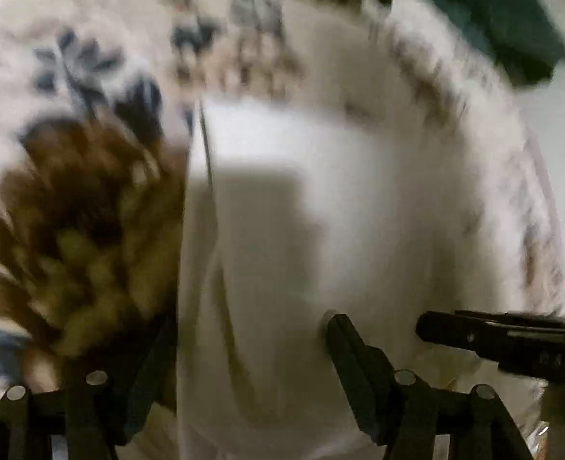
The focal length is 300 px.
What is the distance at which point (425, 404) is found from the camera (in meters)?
0.062

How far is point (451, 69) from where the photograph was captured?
44.4cm

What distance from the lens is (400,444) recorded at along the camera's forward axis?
0.050 meters

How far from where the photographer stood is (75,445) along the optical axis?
39 millimetres

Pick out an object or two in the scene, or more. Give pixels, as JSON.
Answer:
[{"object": "small white garment", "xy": [295, 242]}, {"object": "floral bedsheet", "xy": [5, 106]}, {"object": "teal garment", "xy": [488, 0]}]

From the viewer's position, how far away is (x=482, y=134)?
41.2 centimetres

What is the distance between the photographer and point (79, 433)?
0.043 meters

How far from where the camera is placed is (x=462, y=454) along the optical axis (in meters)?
0.049

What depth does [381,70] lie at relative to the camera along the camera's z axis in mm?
304
